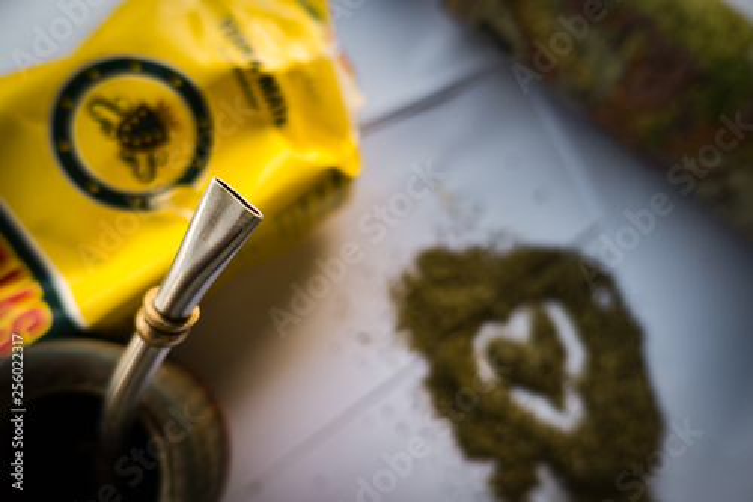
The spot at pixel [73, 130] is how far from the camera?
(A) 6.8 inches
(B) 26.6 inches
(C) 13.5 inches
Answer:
C
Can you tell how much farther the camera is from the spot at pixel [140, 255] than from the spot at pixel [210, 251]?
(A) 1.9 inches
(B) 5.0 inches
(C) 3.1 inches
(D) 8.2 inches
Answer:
B
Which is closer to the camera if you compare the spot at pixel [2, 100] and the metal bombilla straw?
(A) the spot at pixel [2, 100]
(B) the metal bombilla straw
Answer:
B
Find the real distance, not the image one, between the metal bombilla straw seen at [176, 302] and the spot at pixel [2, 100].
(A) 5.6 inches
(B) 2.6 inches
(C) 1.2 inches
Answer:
A
